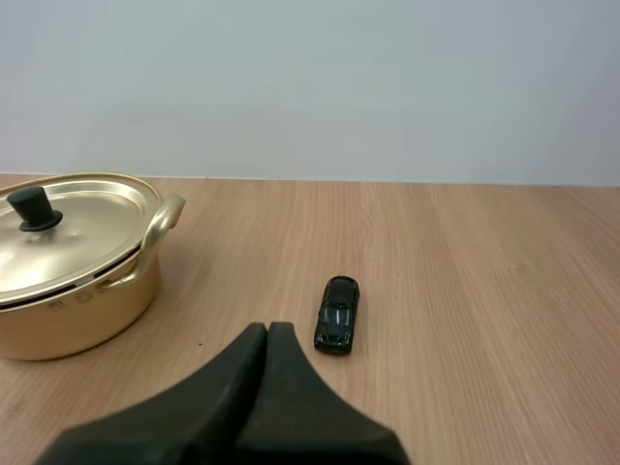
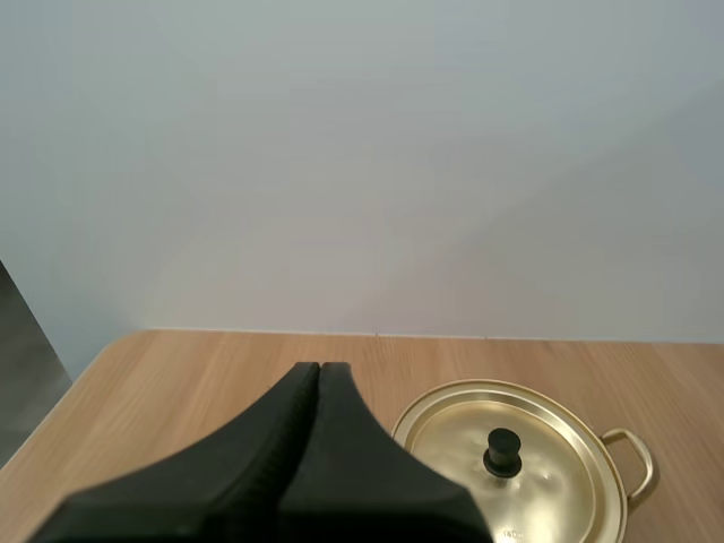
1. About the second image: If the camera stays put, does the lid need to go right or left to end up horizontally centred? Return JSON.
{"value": "left"}
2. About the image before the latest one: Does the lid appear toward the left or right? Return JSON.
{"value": "left"}
